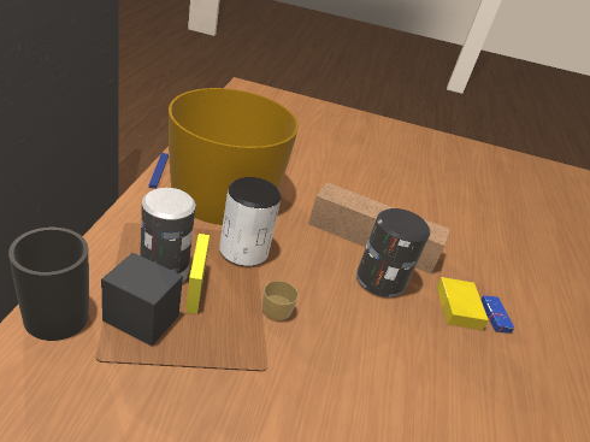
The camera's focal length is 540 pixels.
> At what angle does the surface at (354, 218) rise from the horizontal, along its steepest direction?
89°
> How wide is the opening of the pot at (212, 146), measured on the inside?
19.3 cm
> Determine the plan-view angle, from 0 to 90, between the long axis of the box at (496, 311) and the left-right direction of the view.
86°
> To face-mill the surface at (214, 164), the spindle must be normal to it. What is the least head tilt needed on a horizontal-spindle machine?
4°
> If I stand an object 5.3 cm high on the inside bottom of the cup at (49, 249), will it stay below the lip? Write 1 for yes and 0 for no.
1
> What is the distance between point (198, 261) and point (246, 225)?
9.4 cm
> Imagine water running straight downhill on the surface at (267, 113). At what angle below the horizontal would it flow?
87°
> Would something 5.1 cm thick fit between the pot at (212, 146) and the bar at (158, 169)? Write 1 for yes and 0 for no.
0
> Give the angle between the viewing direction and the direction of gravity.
56°
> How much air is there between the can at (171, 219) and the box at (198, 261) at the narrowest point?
0.7 cm
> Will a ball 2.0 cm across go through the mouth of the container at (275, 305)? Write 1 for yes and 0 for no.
1
